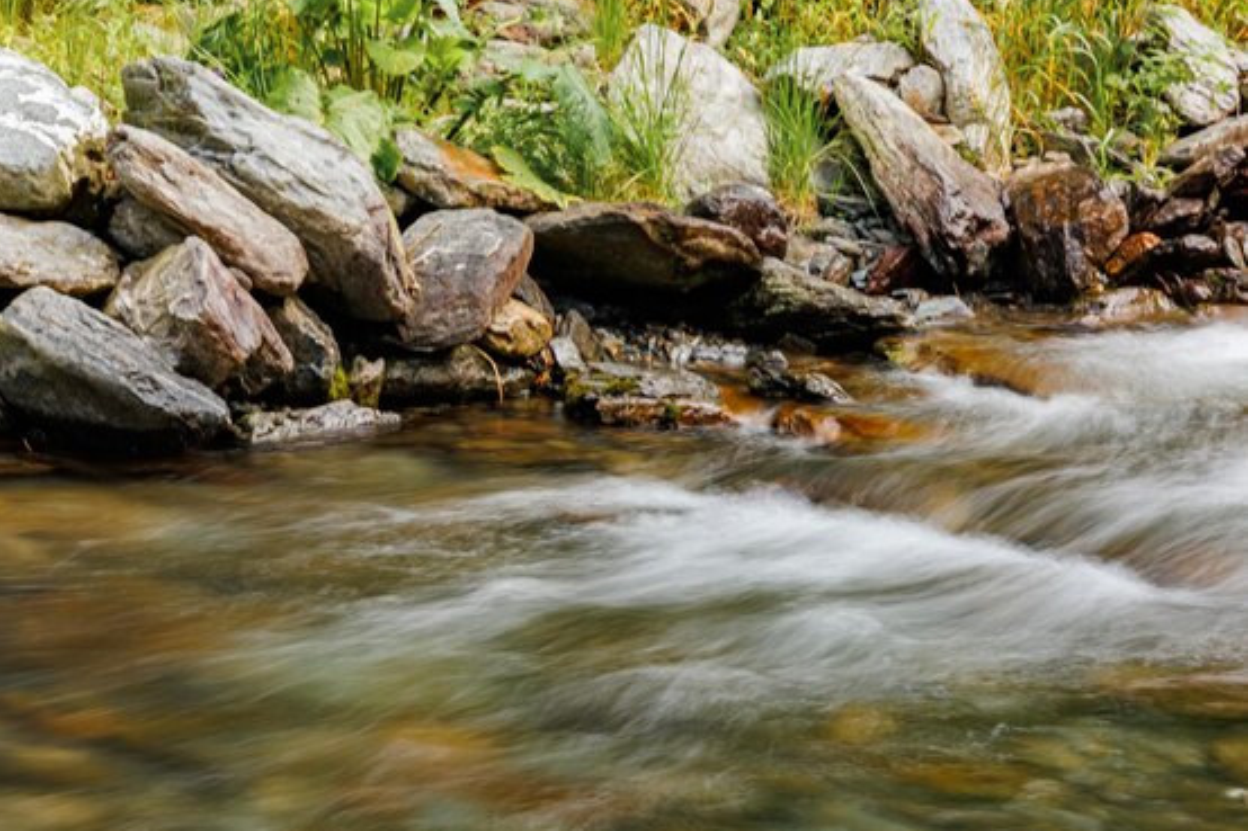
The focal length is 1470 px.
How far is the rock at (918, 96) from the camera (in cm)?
782.0
